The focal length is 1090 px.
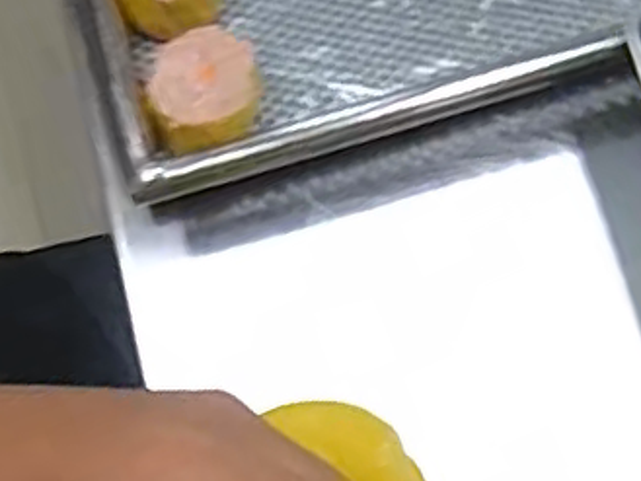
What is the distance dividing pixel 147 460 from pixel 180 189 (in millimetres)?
128

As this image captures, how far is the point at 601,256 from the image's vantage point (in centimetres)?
39.9

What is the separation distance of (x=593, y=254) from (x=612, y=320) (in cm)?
2.5

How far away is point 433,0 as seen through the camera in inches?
15.52

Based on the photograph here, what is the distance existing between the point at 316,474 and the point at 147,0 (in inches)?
7.14

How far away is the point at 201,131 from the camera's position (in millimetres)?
357

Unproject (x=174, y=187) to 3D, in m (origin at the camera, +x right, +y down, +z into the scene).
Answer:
(-0.048, -0.017, 0.358)

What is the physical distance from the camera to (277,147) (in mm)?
359

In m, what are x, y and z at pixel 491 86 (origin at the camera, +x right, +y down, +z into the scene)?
(0.057, -0.051, 0.360)

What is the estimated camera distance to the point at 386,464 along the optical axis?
0.372m

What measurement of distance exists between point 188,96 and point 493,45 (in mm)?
111

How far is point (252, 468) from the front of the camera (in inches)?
10.06

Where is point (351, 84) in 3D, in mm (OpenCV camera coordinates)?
(11, -55, 386)

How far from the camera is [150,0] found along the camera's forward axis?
36.9 centimetres

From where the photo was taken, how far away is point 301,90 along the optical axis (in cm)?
38.7

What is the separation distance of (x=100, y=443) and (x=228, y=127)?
0.136m

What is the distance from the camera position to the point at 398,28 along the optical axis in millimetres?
392

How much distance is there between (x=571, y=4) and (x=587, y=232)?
84mm
